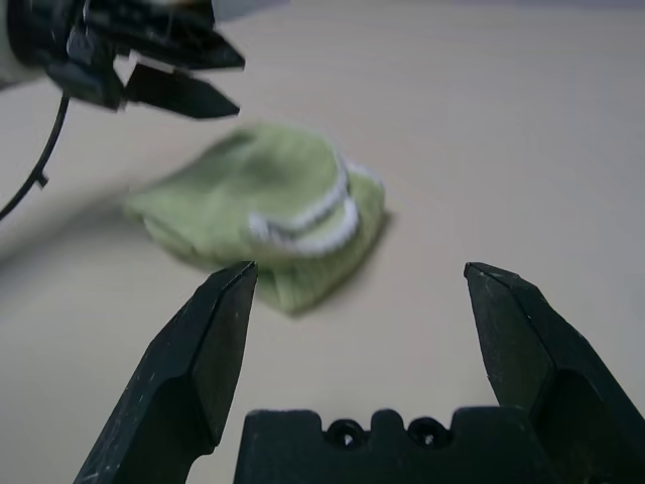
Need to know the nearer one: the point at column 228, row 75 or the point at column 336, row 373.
point at column 336, row 373
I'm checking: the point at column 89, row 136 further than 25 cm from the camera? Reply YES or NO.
YES
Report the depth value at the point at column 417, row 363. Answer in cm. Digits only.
21.7
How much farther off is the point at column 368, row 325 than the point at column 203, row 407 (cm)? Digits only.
15.7
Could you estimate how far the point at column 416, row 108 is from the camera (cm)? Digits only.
47.1
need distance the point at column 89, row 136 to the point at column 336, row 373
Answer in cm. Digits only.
40.6
